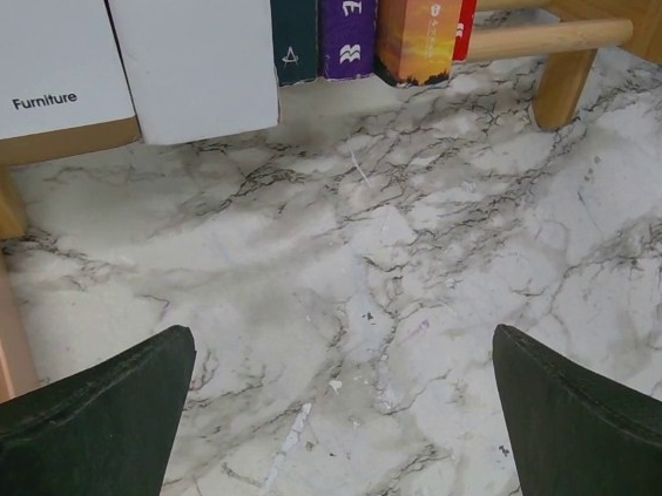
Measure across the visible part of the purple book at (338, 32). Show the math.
True size ≈ 2.1 cm
Endpoints: (319, 32), (375, 32)
Size in pixels = 375 - 319 = 56 px
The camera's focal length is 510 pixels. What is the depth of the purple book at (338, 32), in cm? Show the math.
Distance = focal length * true size / size in pixels = 510 * 2.1 / 56 = 19.1 cm
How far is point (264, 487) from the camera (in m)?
0.289
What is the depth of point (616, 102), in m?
0.405
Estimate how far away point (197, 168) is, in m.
0.285
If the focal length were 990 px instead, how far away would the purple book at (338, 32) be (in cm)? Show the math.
Distance = focal length * true size / size in pixels = 990 * 2.1 / 56 = 37.1 cm
